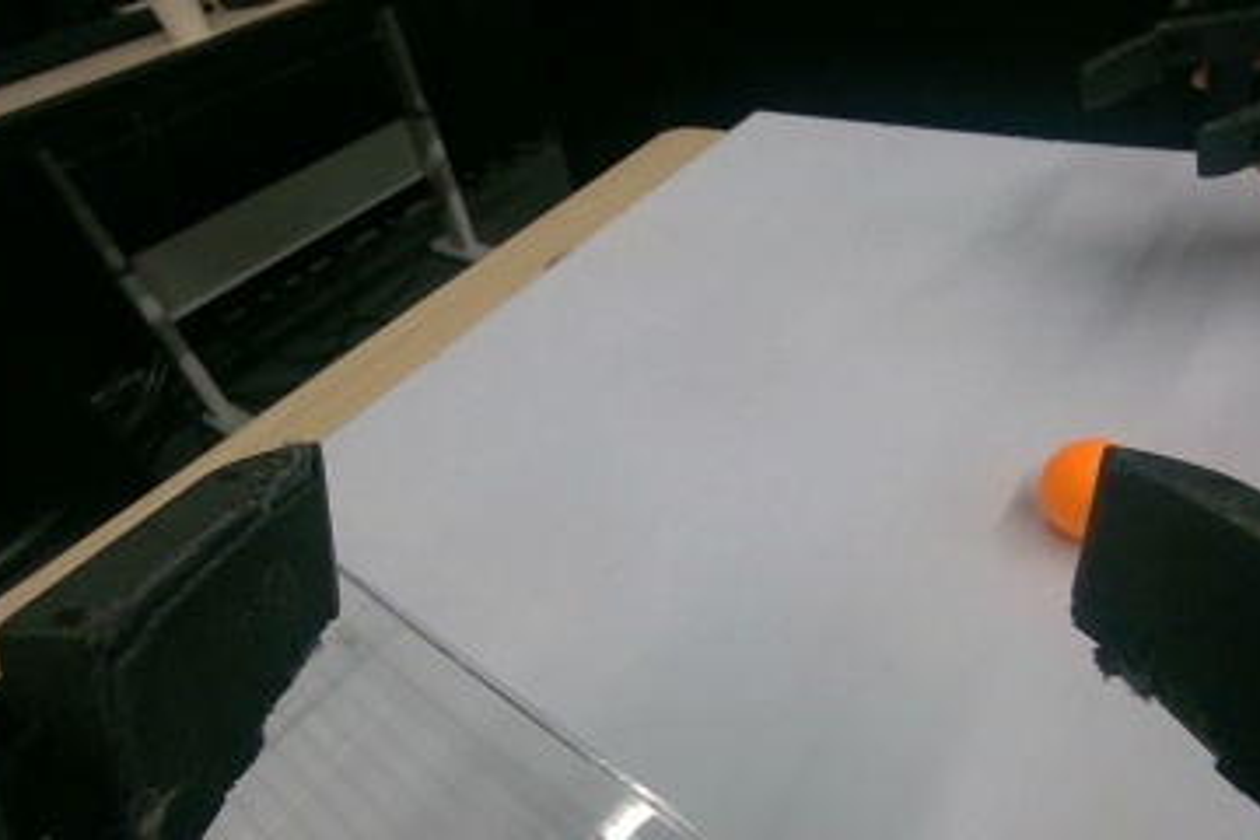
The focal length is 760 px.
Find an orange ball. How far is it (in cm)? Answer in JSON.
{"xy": [1072, 467], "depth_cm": 29.4}
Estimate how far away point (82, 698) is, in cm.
5.2
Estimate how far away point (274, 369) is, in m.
1.835
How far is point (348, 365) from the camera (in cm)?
54.4
